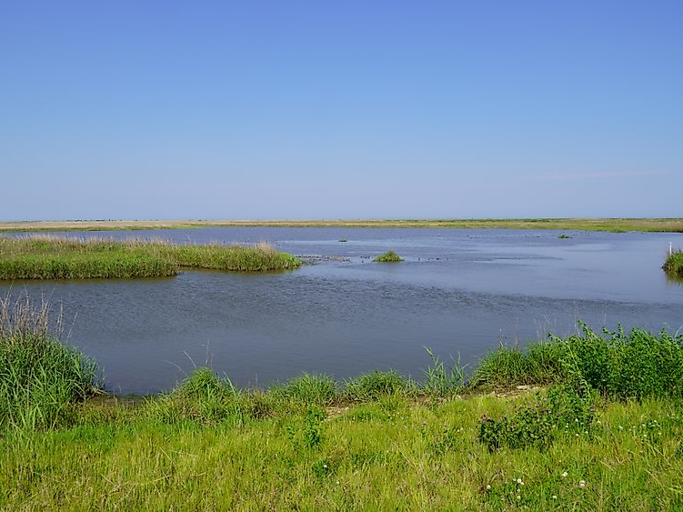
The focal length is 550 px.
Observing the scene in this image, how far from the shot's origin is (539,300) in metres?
20.5

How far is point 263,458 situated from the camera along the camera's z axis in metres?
5.29

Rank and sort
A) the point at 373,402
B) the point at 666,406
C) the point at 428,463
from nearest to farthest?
the point at 428,463
the point at 666,406
the point at 373,402

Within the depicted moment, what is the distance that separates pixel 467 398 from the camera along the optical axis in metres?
8.46

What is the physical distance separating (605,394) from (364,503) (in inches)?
183

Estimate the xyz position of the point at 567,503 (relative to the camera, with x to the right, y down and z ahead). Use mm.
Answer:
(1665, 1820, 4071)

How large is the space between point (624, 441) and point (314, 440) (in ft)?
9.96

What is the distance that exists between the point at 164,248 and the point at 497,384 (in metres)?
26.9

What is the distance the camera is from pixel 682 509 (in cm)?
388

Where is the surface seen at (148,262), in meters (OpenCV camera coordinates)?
(-9.59, 0.32, 27.31)

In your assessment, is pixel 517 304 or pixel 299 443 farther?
pixel 517 304

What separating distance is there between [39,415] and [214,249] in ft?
85.9

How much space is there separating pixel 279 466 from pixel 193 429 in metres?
1.67

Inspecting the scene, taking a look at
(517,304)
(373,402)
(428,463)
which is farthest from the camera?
(517,304)

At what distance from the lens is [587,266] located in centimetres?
3283

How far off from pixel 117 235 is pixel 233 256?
4321cm

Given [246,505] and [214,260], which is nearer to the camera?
[246,505]

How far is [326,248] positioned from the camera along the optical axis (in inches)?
1980

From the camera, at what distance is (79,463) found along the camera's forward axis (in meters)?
5.14

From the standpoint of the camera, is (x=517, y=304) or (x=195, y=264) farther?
(x=195, y=264)

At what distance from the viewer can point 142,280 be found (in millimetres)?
25876

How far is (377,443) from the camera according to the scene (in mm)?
5840

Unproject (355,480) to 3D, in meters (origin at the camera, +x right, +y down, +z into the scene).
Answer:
(0.12, 1.92, 4.72)
